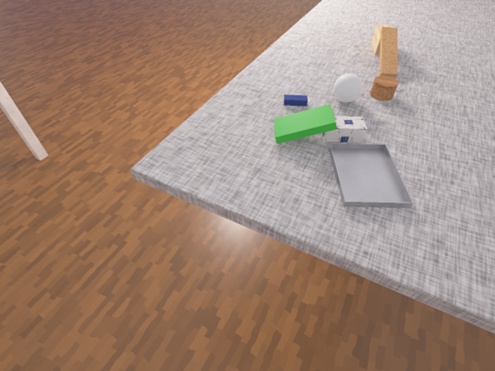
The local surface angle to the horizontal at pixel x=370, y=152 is 2 degrees.
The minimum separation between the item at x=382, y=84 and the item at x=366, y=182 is 198 mm.
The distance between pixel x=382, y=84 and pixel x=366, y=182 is 318 mm.
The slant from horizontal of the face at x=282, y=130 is 19 degrees.
